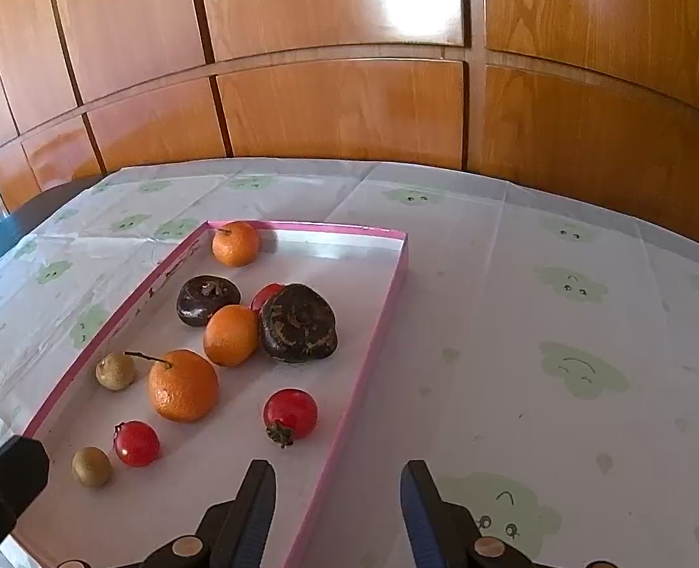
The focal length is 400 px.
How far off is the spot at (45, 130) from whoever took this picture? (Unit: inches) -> 29.2
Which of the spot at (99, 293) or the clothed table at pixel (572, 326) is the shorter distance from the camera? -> clothed table at pixel (572, 326)
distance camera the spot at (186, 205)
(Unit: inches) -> 18.4
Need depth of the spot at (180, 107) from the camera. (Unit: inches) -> 23.6
